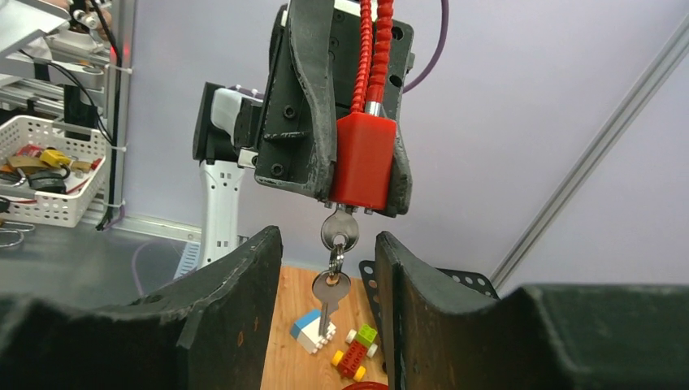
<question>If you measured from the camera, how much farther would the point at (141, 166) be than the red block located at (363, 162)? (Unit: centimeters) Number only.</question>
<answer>61.6</answer>
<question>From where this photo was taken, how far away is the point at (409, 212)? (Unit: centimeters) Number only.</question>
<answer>87.0</answer>
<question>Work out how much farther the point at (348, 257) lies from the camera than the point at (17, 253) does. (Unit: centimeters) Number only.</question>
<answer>28.4</answer>
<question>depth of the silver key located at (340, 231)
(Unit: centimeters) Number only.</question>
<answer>12.6</answer>
